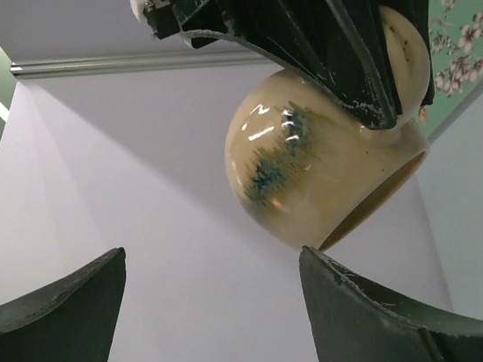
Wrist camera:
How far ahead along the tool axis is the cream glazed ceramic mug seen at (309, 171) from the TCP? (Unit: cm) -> Close to 3.3 centimetres.
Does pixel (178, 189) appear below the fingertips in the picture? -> No.
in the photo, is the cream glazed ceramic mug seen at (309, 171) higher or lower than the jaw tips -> The cream glazed ceramic mug seen at (309, 171) is higher in the photo.
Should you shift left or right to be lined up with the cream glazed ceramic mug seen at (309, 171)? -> Looks like right.
